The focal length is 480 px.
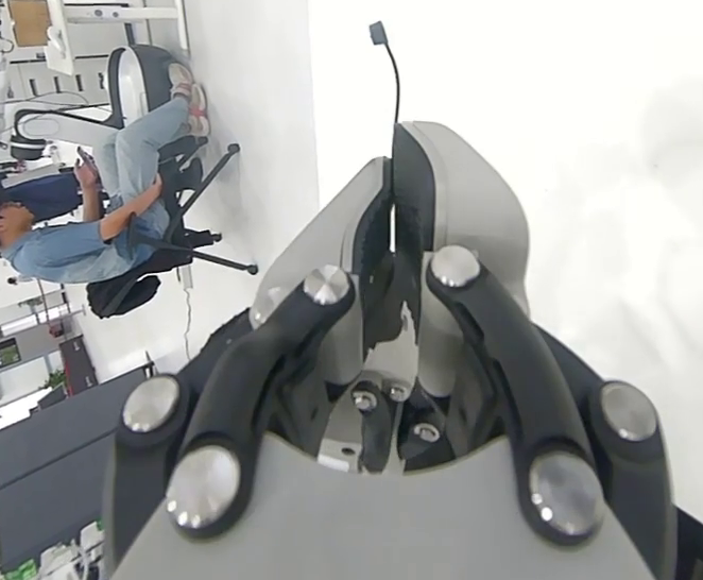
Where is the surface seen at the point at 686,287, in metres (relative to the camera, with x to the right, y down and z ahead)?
(0.200, -0.003, 0.276)

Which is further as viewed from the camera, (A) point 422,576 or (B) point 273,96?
(B) point 273,96

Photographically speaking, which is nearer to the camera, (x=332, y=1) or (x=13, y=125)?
(x=332, y=1)

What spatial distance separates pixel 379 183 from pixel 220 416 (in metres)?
0.062

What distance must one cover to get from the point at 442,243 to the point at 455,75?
0.300m

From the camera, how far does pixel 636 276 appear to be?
298 mm

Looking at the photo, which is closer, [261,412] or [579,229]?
[261,412]

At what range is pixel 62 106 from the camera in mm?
2803

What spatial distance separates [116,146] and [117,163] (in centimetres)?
11.2

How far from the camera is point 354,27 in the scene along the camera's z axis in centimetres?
41.1

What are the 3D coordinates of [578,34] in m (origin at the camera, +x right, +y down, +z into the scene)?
(0.142, -0.157, 0.254)

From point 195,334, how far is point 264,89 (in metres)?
2.457

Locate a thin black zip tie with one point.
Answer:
(395, 85)

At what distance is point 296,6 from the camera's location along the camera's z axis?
61.47 inches

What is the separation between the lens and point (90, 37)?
111.98 inches

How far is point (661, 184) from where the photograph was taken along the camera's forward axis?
0.851 ft

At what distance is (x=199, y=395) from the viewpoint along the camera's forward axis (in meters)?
0.085

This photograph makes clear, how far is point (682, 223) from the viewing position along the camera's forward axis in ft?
0.855
